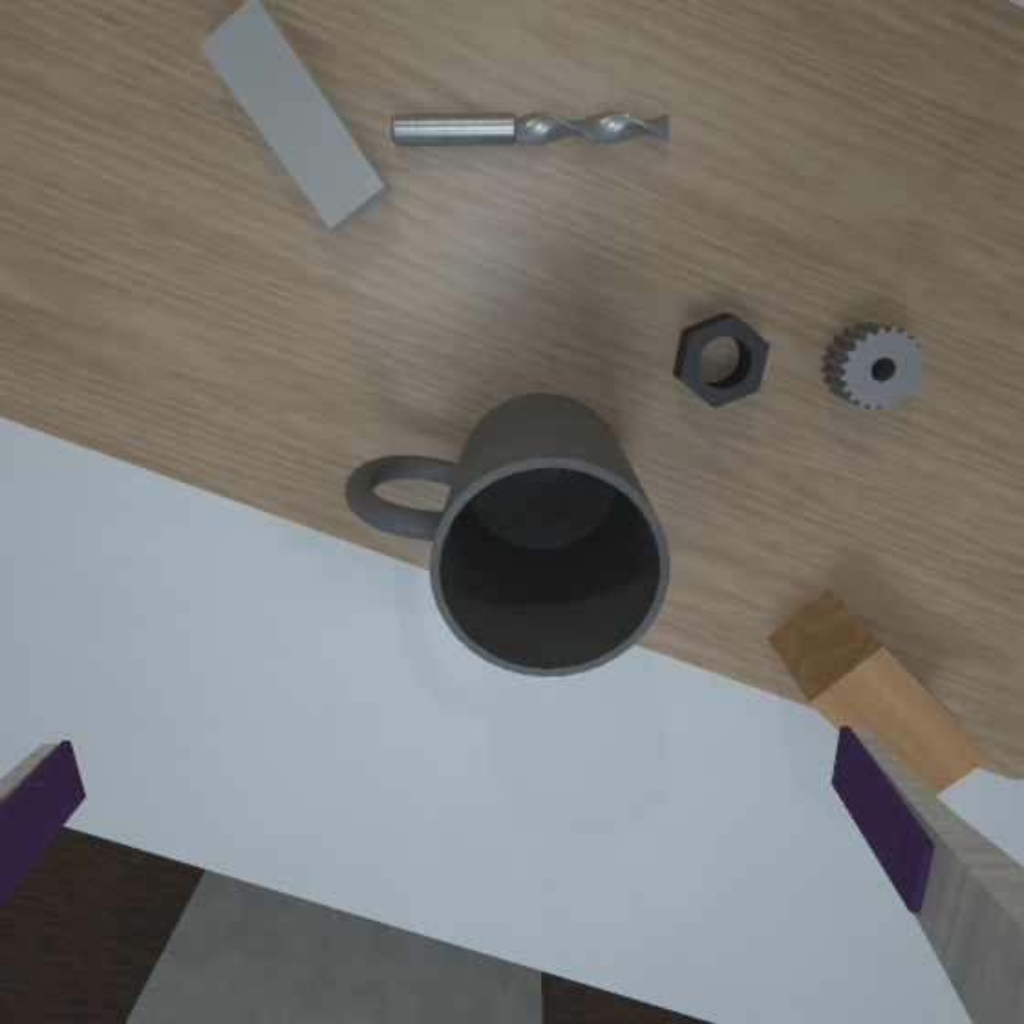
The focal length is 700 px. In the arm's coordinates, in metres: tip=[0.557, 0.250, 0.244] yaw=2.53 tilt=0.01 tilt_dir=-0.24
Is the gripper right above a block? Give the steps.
Block: at (295, 114)
Going straight down, the gripper lands at: (501, 425)
Offset right in the image ≈ -0.070 m
Offset up in the image ≈ 0.118 m
Image right, in the arm's axes = (cos(yaw), sin(yaw)) = (cos(2.53), sin(2.53)) = (-0.819, 0.574)
Image up, in the arm's axes = (-sin(yaw), cos(yaw)) = (-0.574, -0.819)
Move = offset right · image right + offset up · image up = -0.070 · (-0.819, 0.574) + 0.118 · (-0.574, -0.819) = (-0.010, -0.137) m
New position = tip + move = (0.557, 0.250) + (-0.010, -0.137) = (0.547, 0.113) m
Distance to move = √((-0.010)² + (-0.137)²) = 0.137 m
Lined up (within 0.02 m)? 0.137 ≥ 0.02, so no
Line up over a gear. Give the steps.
Gear: at (858, 359)
Going straight down, the gripper lands at: (501, 425)
Offset right in the image ≈ 0.141 m
Offset up in the image ≈ 0.027 m
Image right, in the arm's axes = (cos(yaw), sin(yaw)) = (cos(2.53), sin(2.53)) = (-0.819, 0.574)
Image up, in the arm's axes = (-sin(yaw), cos(yaw)) = (-0.574, -0.819)
Move = offset right · image right + offset up · image up = 0.141 · (-0.819, 0.574) + 0.027 · (-0.574, -0.819) = (-0.131, 0.059) m
New position = tip + move = (0.557, 0.250) + (-0.131, 0.059) = (0.426, 0.309) m
Distance to move = √((-0.131)² + 0.059²) = 0.144 m
Lined up before moving (within 0.02 m)? 0.144 ≥ 0.02, so no
